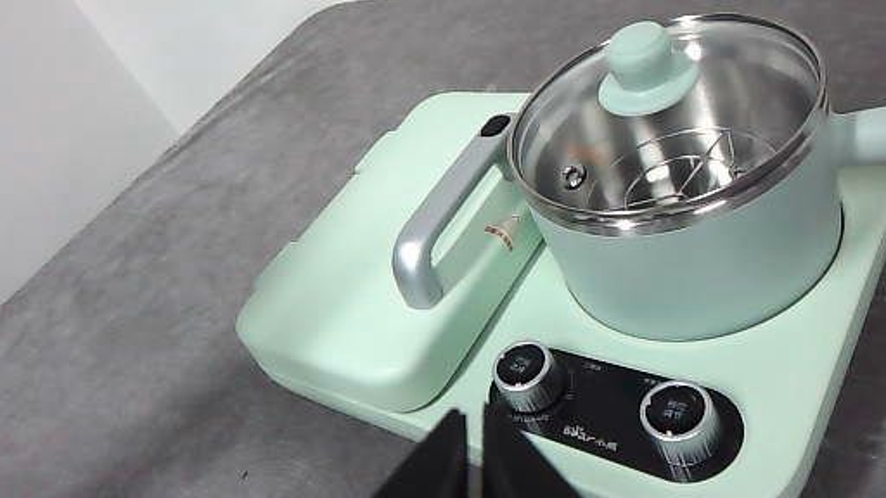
The lid appears at a camera distance of 38.4 centimetres.
To fit around the lid, the fingers should spread 9.7 centimetres.
The actual length of the lid is close to 15.3 centimetres.
